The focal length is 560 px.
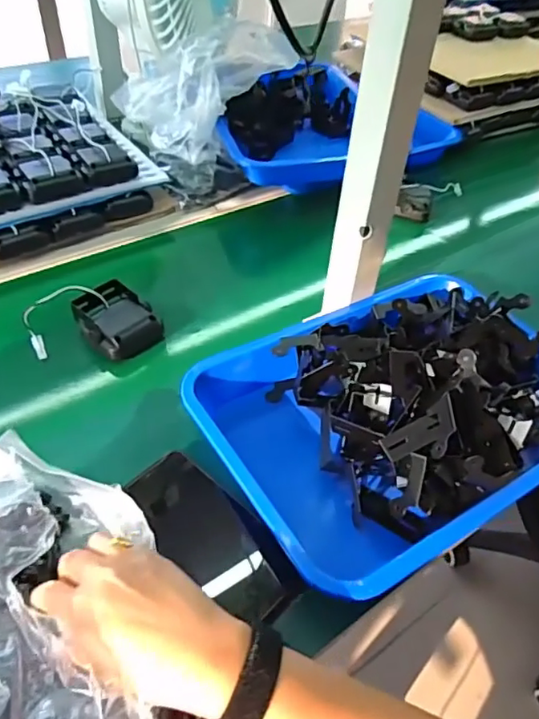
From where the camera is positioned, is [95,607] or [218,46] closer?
[95,607]

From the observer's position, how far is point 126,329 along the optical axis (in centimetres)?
60.6

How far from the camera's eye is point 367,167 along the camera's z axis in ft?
1.692

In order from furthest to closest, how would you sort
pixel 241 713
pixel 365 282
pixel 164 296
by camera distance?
pixel 164 296
pixel 365 282
pixel 241 713

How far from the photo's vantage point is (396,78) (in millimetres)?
455

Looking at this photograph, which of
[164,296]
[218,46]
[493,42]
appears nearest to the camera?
[218,46]

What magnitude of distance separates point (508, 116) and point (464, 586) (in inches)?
37.62

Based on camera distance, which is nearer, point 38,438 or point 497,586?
point 38,438

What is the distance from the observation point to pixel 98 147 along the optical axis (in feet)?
2.444

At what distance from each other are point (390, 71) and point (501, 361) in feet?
0.907

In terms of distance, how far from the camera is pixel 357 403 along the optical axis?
1.737ft

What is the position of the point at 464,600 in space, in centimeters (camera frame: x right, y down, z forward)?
(41.1, 50.8, 116.3)

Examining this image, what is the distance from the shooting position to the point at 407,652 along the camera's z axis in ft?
3.761

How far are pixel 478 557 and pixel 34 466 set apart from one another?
3.543 ft

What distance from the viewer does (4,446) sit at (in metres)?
0.433

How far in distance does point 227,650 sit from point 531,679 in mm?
1004

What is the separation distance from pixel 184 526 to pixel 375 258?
81.4 centimetres

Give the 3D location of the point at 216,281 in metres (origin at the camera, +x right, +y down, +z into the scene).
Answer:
(-0.096, -0.140, 1.021)

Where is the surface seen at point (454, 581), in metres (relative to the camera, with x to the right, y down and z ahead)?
(0.399, 0.479, 1.193)

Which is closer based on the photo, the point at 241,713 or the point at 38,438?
the point at 241,713

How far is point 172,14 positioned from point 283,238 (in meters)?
0.331

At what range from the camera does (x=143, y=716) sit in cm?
31.9

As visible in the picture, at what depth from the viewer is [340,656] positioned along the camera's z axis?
1.143 meters
